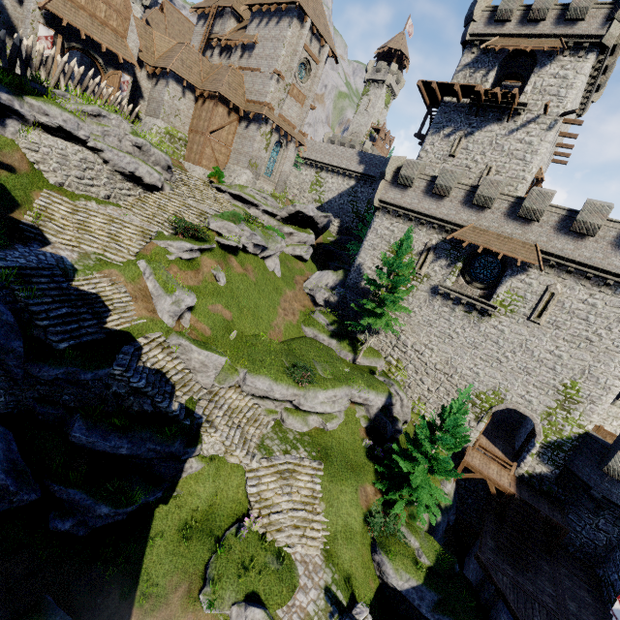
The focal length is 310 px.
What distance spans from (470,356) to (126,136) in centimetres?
2803

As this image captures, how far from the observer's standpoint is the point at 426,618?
560 inches

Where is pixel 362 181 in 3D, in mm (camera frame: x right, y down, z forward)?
(7068, -17184, 41500)

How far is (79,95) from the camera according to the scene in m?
18.1

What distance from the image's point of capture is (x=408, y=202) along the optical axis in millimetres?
24844

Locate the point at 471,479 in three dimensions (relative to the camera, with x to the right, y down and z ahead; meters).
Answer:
(11.55, 12.11, 22.20)

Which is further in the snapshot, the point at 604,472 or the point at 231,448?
the point at 604,472

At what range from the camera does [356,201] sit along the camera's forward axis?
41969 mm

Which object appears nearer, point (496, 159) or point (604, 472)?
point (604, 472)

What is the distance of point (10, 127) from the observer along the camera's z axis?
15.5 meters

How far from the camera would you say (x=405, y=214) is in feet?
83.3

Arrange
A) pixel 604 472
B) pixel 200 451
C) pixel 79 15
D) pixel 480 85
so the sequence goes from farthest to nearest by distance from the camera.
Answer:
pixel 480 85
pixel 79 15
pixel 604 472
pixel 200 451

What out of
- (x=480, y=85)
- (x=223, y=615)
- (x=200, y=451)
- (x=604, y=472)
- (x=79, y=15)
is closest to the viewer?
(x=223, y=615)

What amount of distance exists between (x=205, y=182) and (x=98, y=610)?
28.5 meters

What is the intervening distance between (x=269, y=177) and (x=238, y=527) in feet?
102

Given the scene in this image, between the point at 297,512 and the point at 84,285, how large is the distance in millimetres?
14744

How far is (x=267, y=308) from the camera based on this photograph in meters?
24.0

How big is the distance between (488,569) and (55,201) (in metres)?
29.6

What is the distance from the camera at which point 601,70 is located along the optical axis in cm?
2533

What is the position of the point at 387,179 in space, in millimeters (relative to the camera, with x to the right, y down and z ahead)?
(6431, -10744, 25562)

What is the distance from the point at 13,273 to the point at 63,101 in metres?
12.5

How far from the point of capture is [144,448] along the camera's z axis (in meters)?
12.5

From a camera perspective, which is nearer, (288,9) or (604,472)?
(604,472)
